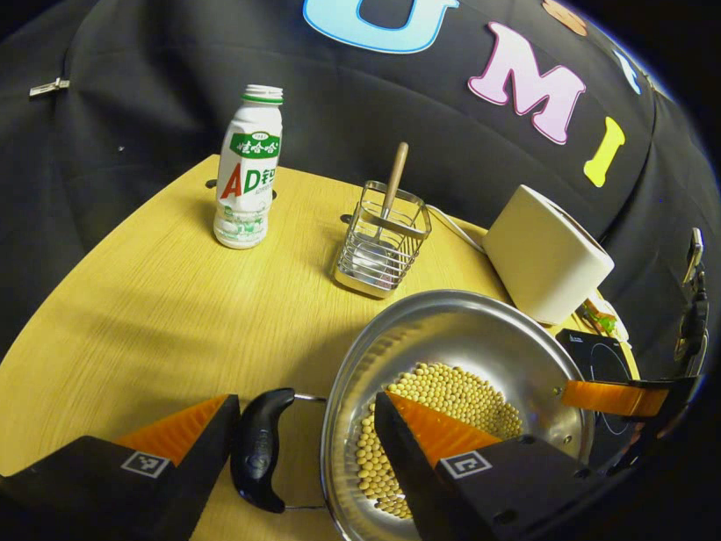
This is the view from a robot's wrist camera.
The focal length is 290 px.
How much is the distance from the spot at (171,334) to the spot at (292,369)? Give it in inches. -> Approx. 4.0 in.
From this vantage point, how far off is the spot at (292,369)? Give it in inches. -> Approx. 8.0 in.
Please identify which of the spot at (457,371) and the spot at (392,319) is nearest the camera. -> The spot at (392,319).
